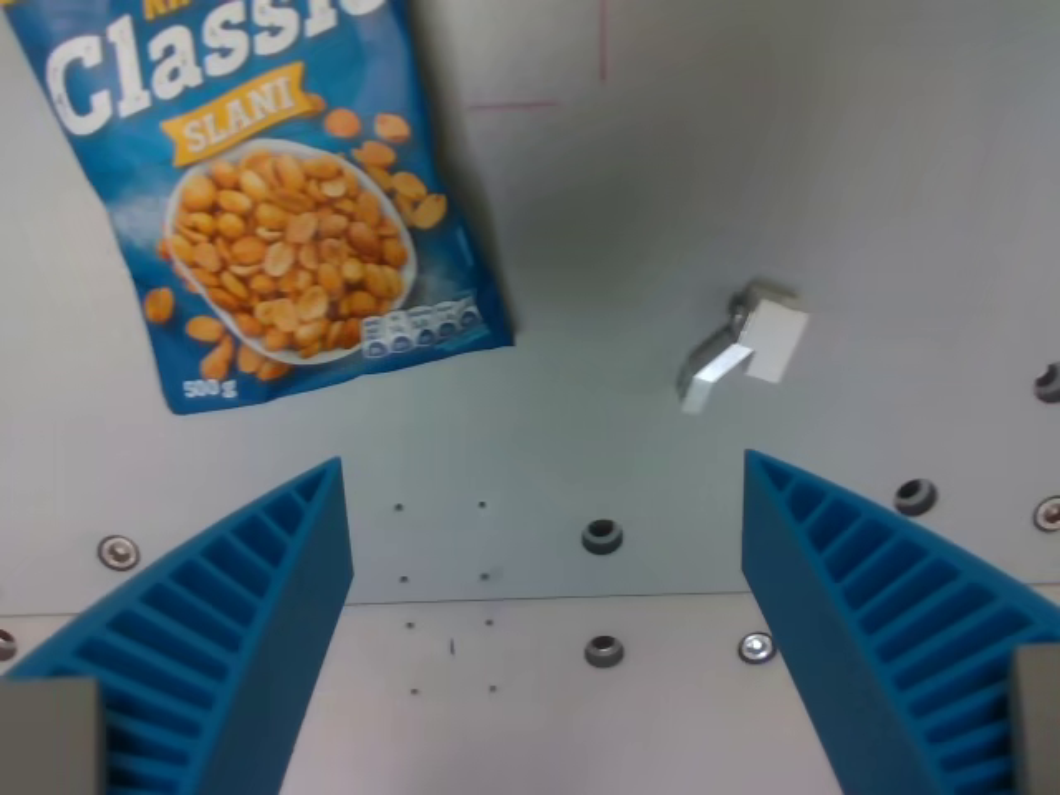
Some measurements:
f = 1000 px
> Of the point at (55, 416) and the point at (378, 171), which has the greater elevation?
point at (378, 171)
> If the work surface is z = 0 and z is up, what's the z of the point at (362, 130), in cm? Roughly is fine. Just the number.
3
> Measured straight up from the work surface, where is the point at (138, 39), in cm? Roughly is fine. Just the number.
3
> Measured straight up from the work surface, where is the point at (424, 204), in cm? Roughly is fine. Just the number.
3
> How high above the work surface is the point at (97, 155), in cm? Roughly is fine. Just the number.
2
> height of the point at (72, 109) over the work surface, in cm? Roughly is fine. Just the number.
2
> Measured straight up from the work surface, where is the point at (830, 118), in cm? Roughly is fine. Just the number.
0
